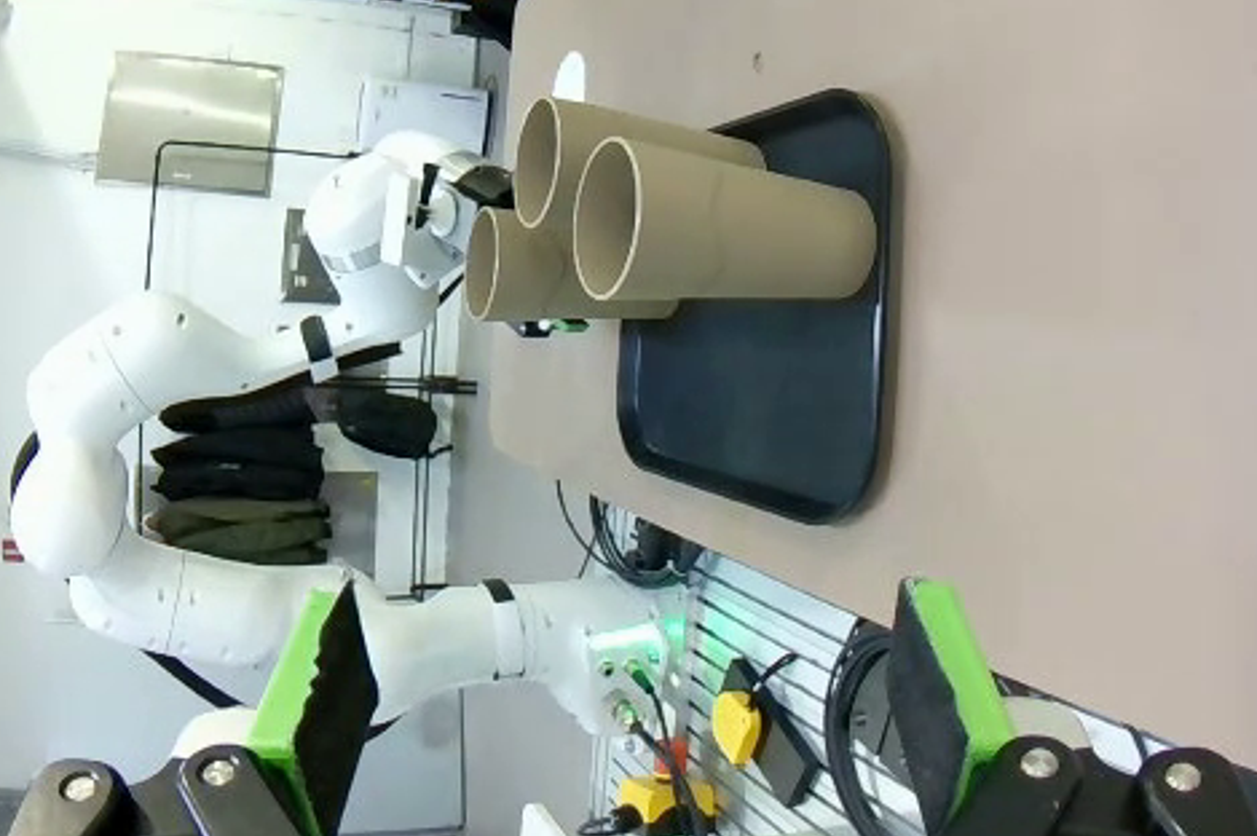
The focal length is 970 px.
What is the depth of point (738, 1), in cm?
69.8
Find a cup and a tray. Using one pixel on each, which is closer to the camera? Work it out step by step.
Cup: at (674, 226), depth ≈ 47.9 cm
Tray: at (751, 400), depth ≈ 65.8 cm
Compare the depths: 47.9 < 65.8
Closer to the camera: cup
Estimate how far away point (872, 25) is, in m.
0.55
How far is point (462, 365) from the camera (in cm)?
446.8
